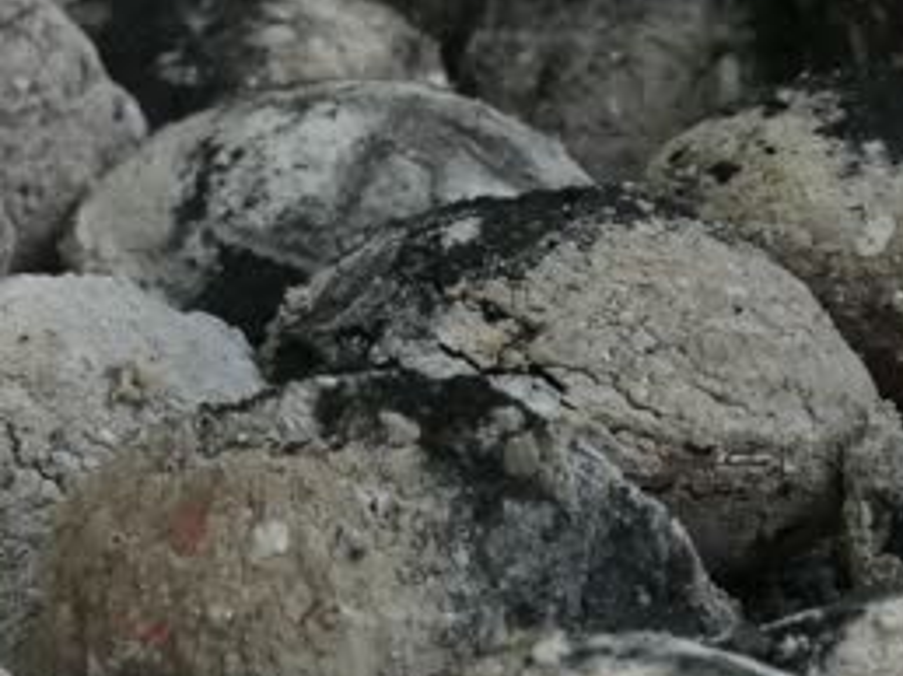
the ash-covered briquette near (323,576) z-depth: 277 millimeters
